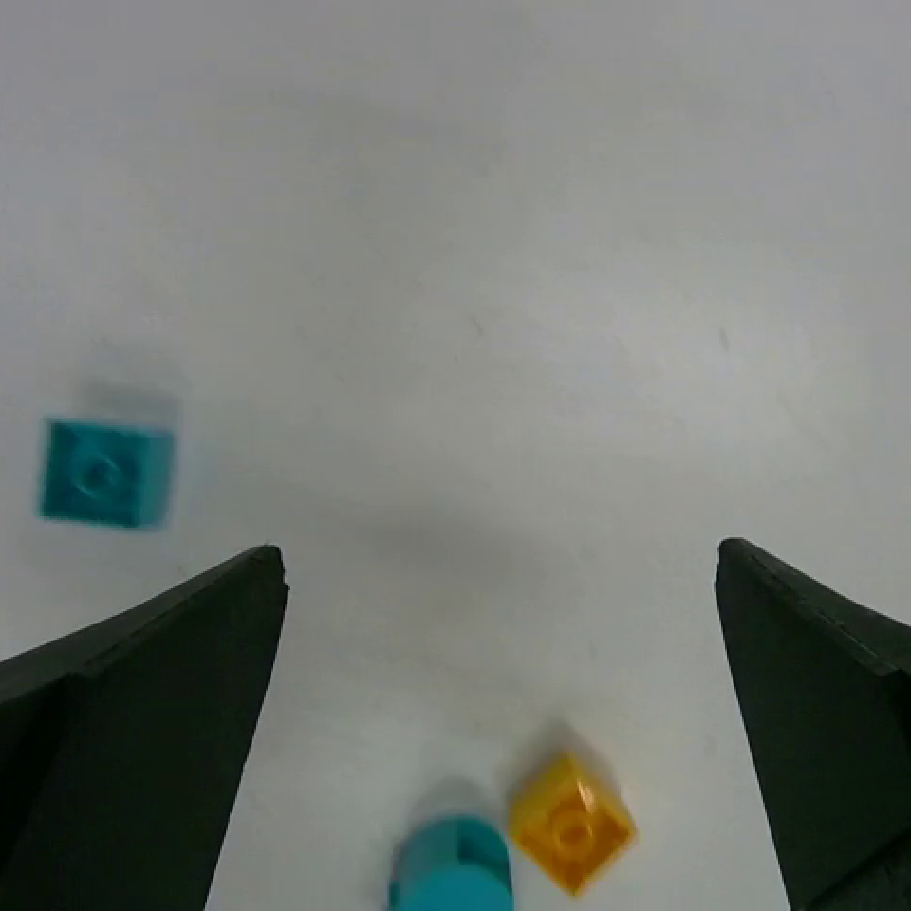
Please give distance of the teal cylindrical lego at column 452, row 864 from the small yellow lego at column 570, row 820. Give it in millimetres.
Around 42 mm, point to point.
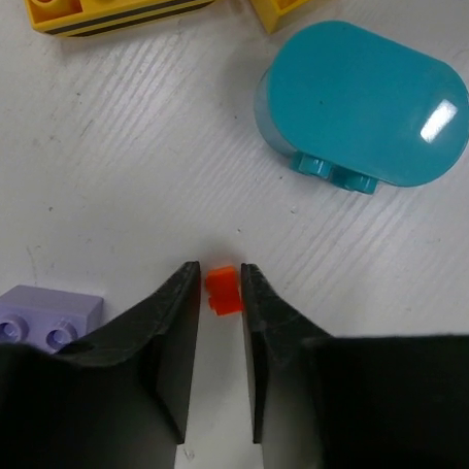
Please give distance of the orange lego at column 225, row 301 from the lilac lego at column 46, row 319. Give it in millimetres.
Around 60 mm, point to point.
